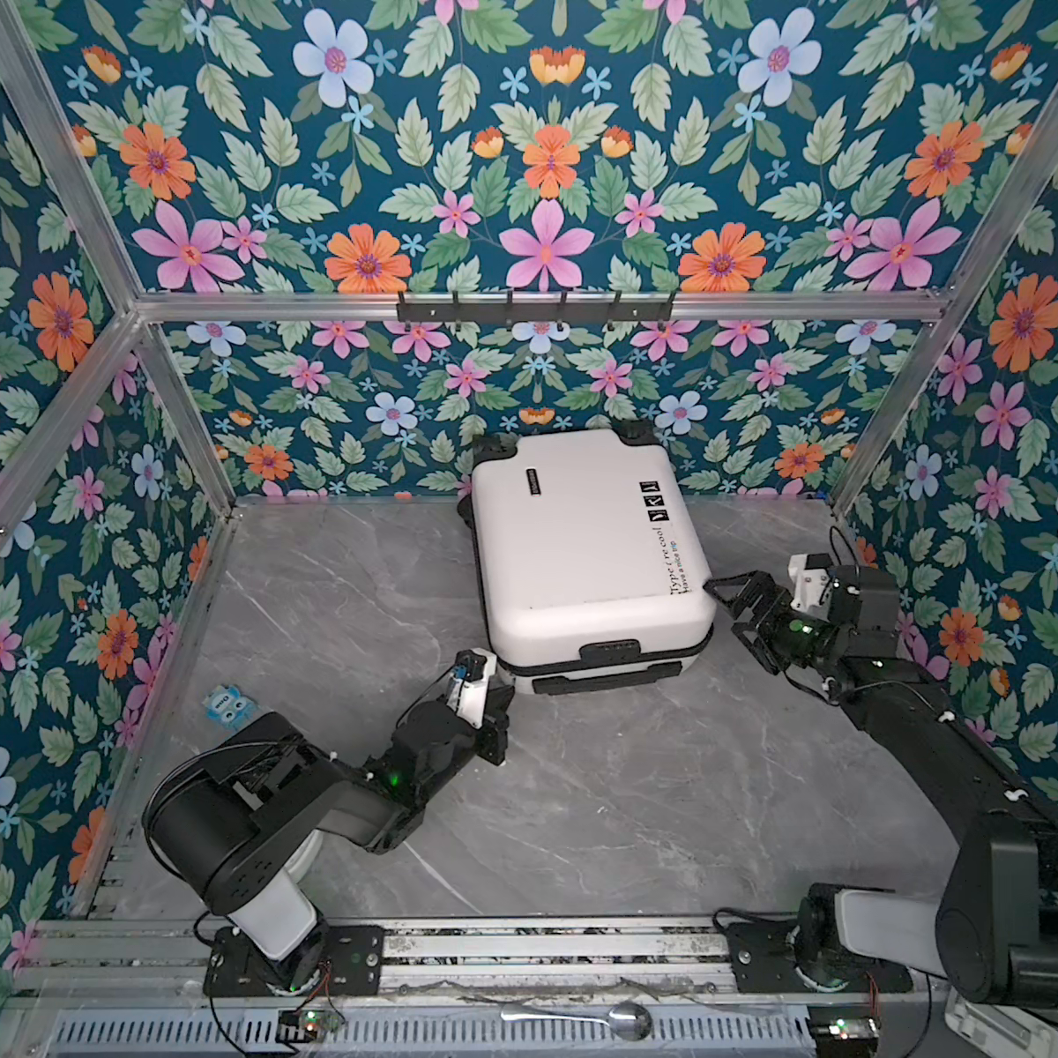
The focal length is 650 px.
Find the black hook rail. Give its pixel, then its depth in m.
(564, 309), 0.924 m
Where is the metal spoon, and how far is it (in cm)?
(631, 1023), 68.7 cm
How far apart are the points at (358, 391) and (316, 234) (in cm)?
25.9
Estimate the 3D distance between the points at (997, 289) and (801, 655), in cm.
60.2
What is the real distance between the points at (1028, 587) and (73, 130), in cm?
132.9
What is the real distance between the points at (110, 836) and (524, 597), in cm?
66.0
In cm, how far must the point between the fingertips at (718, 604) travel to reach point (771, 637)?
10.6
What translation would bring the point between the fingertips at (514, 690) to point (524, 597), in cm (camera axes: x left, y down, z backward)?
-1.1, -13.1, 4.8
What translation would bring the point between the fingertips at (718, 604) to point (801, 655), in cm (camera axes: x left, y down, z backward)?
-5.2, 5.0, 12.7
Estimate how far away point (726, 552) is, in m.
1.15
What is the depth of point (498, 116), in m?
0.77
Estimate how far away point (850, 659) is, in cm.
65.4
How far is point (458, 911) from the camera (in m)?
0.79
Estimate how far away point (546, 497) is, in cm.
93.6
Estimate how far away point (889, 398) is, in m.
1.07
